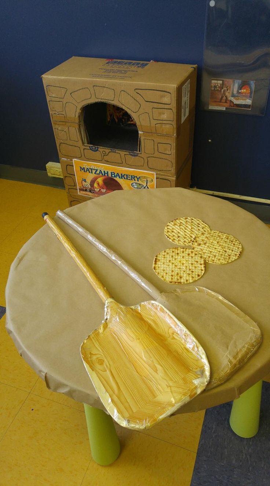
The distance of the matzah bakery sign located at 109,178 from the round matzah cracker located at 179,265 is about 0.98 meters.
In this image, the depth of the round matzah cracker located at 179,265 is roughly 1.44 meters.
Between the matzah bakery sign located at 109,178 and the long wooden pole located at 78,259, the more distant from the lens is the matzah bakery sign.
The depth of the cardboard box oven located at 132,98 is 2.02 meters.
